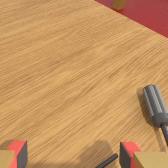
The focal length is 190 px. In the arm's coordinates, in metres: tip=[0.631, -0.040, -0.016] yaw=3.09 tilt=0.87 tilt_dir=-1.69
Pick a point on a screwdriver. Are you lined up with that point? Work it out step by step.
Screwdriver: pixel (159, 115)
Going straight down, the gripper lands at: (70, 162)
Error right in the picture ≈ 0.096 m
Error up in the picture ≈ 0.049 m
Picture right, in the arm's axes = (cos(yaw), sin(yaw)) = (cos(3.09), sin(3.09)) = (-0.999, 0.052)
Picture up, in the arm's axes = (-sin(yaw), cos(yaw)) = (-0.052, -0.999)
Move = error right × picture right + error up × picture up = 0.096 × (-0.999, 0.052) + 0.049 × (-0.052, -0.999) = (-0.098, -0.044) m
Goal = tip + move = (0.631, -0.040) + (-0.098, -0.044) = (0.533, -0.084) m
Length of the move = √((-0.098)² + (-0.044)²) = 0.107 m
Lined up (within 0.02 m)? 0.107 ≥ 0.02, so no
